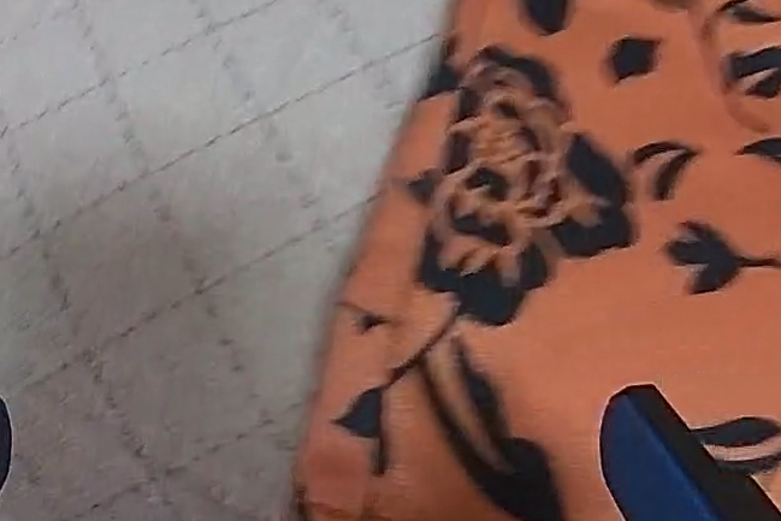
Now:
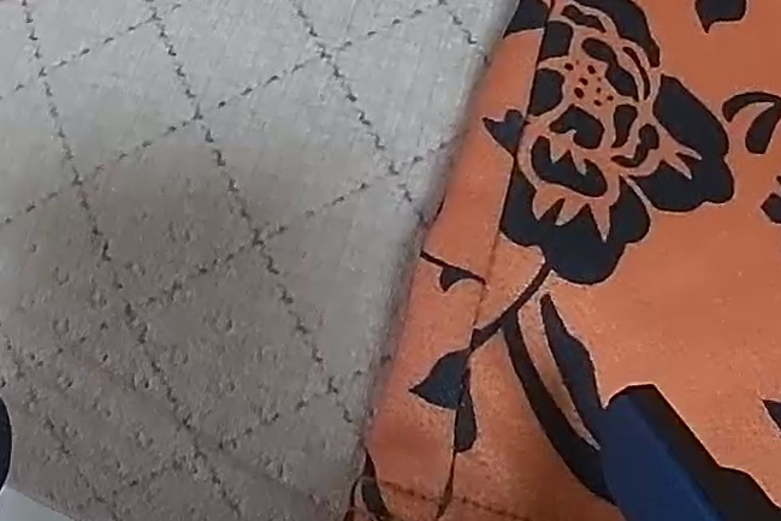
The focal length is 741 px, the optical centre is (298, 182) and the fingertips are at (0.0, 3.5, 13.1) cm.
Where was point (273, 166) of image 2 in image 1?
[212, 222]
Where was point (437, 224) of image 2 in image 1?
[356, 275]
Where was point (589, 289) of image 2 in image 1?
[495, 330]
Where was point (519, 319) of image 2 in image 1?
[431, 358]
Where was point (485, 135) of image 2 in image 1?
[400, 193]
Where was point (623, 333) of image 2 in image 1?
[527, 369]
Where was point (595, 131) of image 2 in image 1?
[502, 187]
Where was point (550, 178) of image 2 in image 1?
[461, 231]
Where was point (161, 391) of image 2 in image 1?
[117, 425]
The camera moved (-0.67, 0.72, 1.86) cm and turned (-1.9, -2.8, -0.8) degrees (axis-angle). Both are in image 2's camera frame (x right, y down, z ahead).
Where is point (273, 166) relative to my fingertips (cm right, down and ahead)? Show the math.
In image 1: (212, 222)
Lens distortion: small
Corrected for the turn = (212, 222) rotated by (1.9, 2.8, 0.8) degrees = (248, 196)
Shift in y = 196 - 166 = 30 px
Pixels from centre = 196 - 182 = 14 px
Depth = (focal length * move down - pixels from centre * move ahead) / shift = (741 * 0.72 - 14 * 1.86) / 30 = (533.52 - 26.04) / 30 = 507.48 / 30 = 16.9 cm
Right of the camera = (x - centre x) * depth / focal length = (273 - 298) * 16.9 / 741 = -0.6 cm
Down from the camera = (y - centre y) * depth / focal length = (166 - 182) * 16.9 / 741 = -0.4 cm
From the fingertips = (right, down, depth) - fingertips = (-0.6, -0.4, 16.9) - (0.0, 3.5, 13.1) = (-0.6, -3.9, 3.8) cm
Would the fingertips close on that exact spot? no
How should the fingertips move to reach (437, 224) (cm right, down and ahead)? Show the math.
In image 1: (356, 275)
Lens distortion: small
Corrected for the turn = (356, 275) rotated by (1.9, 2.8, 0.8) degrees = (391, 252)
Shift in x = 391 - 437 = -46 px
Pixels from centre = 391 - 298 = 93 px
Depth = (focal length * move right - pixels from centre * move ahead) / shift = (741 * (-0.67) - 93 * 1.86) / (-46) = (-496.47 - 172.98) / (-46) = -669.45 / (-46) = 14.6 cm
Right of the camera = (x - centre x) * depth / focal length = (437 - 298) * 14.6 / 741 = 2.7 cm
Down from the camera = (y - centre y) * depth / focal length = (224 - 182) * 14.6 / 741 = 0.8 cm
From the fingertips = (right, down, depth) - fingertips = (2.7, 0.8, 14.6) - (0.0, 3.5, 13.1) = (2.7, -2.7, 1.5) cm
Would the fingertips close on that exact spot? no
